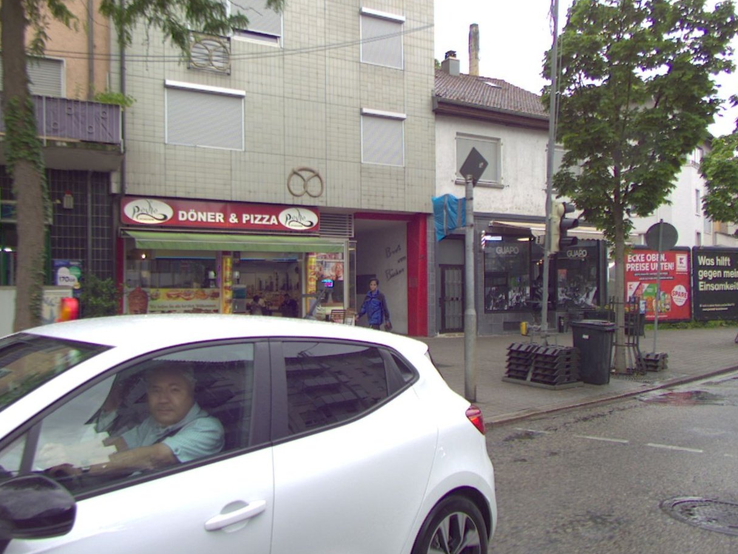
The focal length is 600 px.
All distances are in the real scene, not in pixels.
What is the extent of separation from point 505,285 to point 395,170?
5498 millimetres

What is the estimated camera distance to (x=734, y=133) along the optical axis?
19.8 metres

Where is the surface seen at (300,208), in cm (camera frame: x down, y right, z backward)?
(-177, -189, -1620)

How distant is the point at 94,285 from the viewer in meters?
12.2

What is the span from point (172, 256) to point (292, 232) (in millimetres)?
4969

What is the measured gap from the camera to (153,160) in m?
14.0

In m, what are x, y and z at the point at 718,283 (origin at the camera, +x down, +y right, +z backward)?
(0.26, 13.57, -25.78)

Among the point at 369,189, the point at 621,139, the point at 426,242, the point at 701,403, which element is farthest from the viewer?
the point at 426,242

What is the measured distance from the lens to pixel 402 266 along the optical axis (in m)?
19.8

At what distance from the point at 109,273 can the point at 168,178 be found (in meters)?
2.62

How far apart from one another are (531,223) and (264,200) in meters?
8.77

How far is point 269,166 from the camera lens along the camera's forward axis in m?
15.7

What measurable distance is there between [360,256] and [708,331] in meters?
11.9

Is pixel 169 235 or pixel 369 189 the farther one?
pixel 369 189

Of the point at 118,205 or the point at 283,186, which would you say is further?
the point at 283,186

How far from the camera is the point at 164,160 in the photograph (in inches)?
559

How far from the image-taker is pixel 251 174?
15421 mm

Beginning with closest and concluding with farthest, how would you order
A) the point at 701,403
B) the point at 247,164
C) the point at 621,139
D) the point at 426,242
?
the point at 701,403 → the point at 621,139 → the point at 247,164 → the point at 426,242

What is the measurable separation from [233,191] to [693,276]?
61.6 ft

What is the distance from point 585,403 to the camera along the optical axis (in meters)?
9.15

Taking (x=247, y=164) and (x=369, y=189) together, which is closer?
(x=247, y=164)

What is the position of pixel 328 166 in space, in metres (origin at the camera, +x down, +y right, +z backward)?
(-2.91, -1.15, -16.61)

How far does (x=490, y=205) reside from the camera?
2002 centimetres
